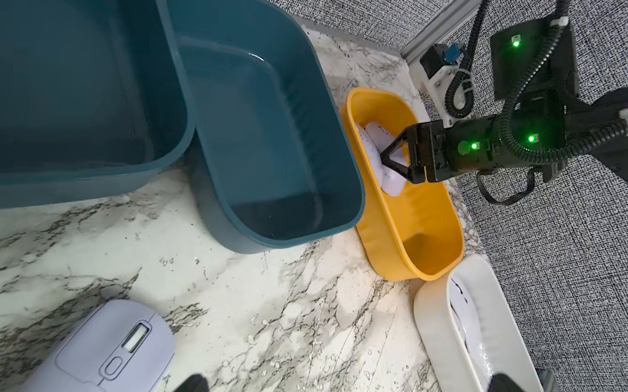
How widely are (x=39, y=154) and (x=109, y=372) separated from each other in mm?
143

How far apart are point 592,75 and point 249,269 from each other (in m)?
0.634

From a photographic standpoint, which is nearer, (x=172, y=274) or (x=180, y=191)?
(x=172, y=274)

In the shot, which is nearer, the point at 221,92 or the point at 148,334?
the point at 148,334

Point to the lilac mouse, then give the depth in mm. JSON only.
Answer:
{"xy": [73, 387], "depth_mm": 175}

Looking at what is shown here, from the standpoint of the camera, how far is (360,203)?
318 millimetres

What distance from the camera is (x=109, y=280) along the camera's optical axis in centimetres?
22.9

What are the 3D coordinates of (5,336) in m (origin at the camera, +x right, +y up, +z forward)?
(-0.171, -0.074, 0.193)

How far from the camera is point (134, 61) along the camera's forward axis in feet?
0.932

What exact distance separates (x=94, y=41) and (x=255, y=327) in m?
0.255

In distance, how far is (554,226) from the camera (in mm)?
576

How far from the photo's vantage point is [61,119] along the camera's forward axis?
0.245 meters

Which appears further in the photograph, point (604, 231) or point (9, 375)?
point (604, 231)

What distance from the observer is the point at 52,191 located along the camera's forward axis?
0.634 feet

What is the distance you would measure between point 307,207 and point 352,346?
14.8cm

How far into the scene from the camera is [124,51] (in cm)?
28.7

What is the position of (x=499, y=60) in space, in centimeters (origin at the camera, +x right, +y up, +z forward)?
(16.7, 11.4, 27.5)

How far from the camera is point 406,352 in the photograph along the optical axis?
37.6 centimetres
